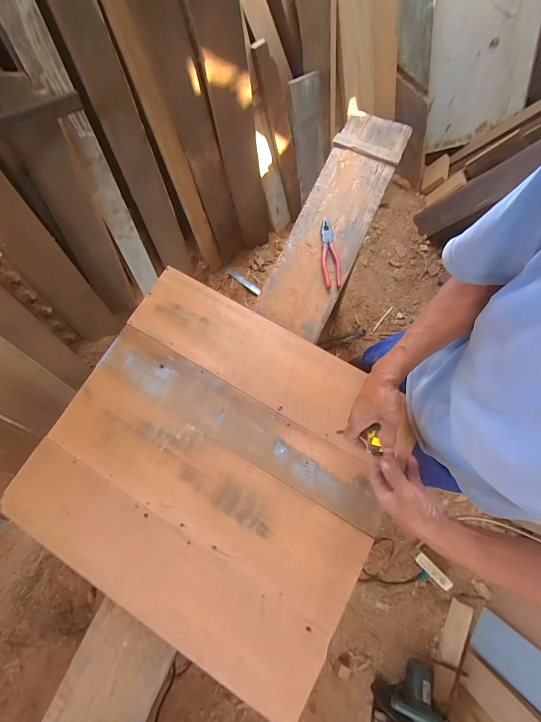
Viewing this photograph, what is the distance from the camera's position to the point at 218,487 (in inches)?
24.23

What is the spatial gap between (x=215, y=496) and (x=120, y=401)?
0.972 feet

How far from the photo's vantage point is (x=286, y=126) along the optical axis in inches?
38.99

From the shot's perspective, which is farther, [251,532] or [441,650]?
[441,650]

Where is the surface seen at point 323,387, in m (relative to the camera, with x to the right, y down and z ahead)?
(0.120, 0.060, 0.665)

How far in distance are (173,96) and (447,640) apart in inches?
75.56

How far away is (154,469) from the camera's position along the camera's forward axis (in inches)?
24.90

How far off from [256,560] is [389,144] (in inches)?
43.52

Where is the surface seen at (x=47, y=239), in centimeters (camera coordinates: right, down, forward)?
(-55.7, -30.5, 74.0)

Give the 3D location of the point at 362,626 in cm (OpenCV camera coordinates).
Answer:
(33.9, 98.1, 109.2)

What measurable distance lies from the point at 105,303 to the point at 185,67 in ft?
2.23

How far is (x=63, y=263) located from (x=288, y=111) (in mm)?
834

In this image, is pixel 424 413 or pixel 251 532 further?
pixel 251 532

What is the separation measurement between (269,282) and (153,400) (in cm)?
39.8

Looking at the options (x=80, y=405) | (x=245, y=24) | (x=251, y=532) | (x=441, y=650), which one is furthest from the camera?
(x=441, y=650)

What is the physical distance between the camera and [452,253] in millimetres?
362

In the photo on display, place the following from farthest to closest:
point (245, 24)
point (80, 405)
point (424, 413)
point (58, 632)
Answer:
point (58, 632)
point (245, 24)
point (80, 405)
point (424, 413)

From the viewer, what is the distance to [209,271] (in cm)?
120.8

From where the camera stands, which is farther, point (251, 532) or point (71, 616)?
point (71, 616)

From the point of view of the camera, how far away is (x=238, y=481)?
615mm

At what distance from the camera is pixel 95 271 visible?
0.91 meters

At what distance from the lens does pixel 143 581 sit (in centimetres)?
57.2

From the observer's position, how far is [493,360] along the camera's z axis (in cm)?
31.4
